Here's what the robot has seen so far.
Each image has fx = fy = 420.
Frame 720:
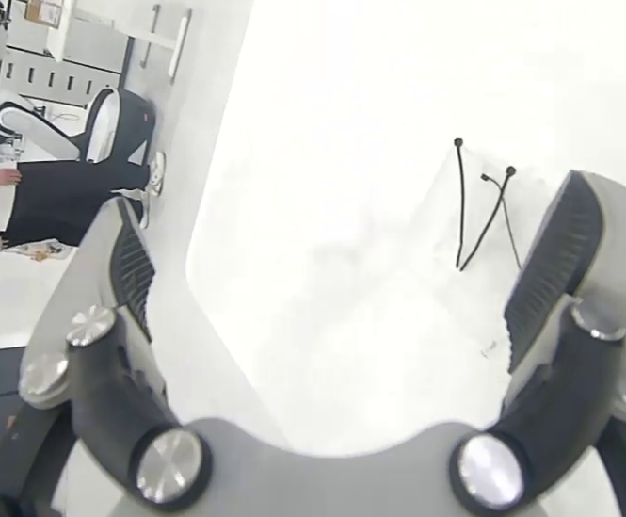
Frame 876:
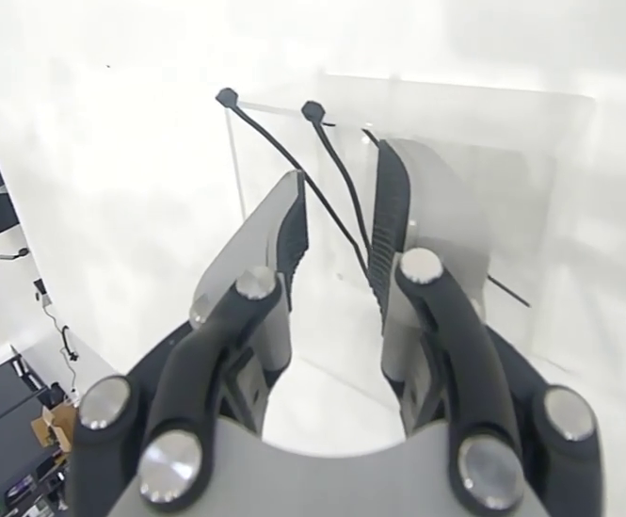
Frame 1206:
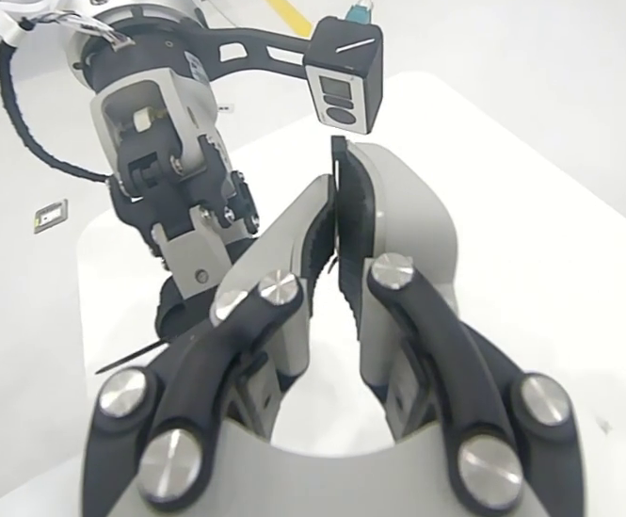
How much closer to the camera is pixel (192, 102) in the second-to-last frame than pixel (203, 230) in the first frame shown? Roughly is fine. 42 cm
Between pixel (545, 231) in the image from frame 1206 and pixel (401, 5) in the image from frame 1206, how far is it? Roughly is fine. around 196 cm
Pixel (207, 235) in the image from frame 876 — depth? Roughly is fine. around 24 cm
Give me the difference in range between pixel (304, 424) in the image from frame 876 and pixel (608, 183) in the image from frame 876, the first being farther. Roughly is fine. around 16 cm
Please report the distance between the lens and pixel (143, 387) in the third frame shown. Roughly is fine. around 8 cm
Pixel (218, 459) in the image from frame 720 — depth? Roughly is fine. around 7 cm
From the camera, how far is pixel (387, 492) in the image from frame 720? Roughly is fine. around 7 cm
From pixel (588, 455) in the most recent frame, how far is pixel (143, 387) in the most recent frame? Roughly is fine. around 41 cm
